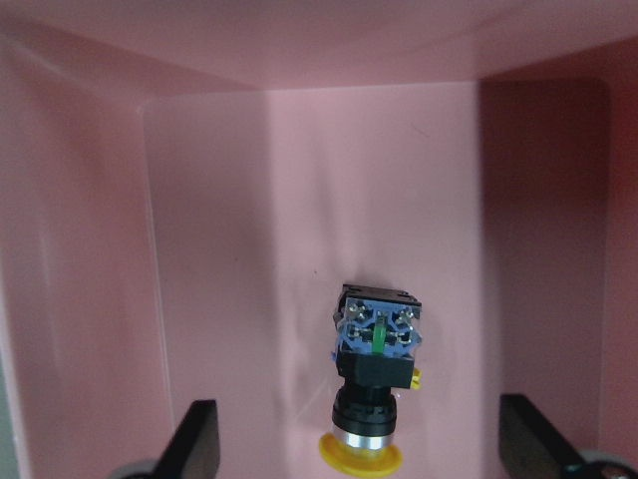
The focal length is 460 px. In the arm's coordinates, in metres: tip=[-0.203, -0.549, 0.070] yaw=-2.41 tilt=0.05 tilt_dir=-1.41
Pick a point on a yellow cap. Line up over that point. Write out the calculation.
Yellow cap: pixel (362, 463)
Where the gripper would land: (346, 367)
Offset right in the image: about 0.006 m
Offset up in the image: about -0.041 m
Image right, in the arm's axes = (cos(yaw), sin(yaw)) = (cos(-2.41), sin(-2.41)) = (-0.744, -0.668)
Image up, in the arm's axes = (-sin(yaw), cos(yaw)) = (0.668, -0.744)
Move = offset right * image right + offset up * image up = 0.006 * (-0.744, -0.668) + (-0.041) * (0.668, -0.744) = (-0.032, 0.026) m
New position = tip + move = (-0.203, -0.549) + (-0.032, 0.026) = (-0.235, -0.523) m
Length of the move = sqrt((-0.032)^2 + 0.026^2) = 0.041 m
Lined up to begin with (within 0.02 m)? 0.041 >= 0.02, so no
